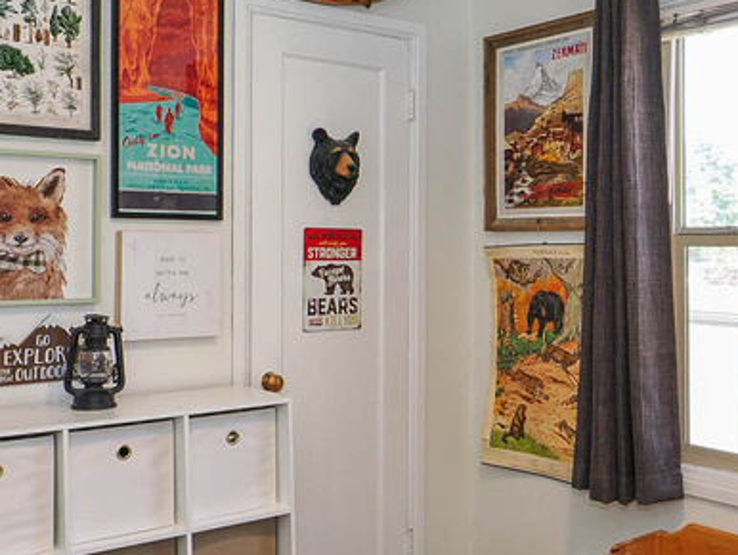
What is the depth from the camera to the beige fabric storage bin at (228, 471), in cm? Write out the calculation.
Edge pixels: (233, 412), (233, 515)
Real size across the line of sight ≈ 27.9 cm
Size in the image = 515 - 412 = 103 px
Focal length ≈ 970 px
Depth = focal length · real size / size in the image = 970 · 27.9 / 103 = 262.7 cm
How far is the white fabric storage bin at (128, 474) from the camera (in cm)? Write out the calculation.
Edge pixels: (121, 426), (121, 536)
Real size across the line of sight ≈ 27.8 cm
Size in the image = 536 - 426 = 110 px
Depth = focal length · real size / size in the image = 970 · 27.8 / 110 = 245.1 cm
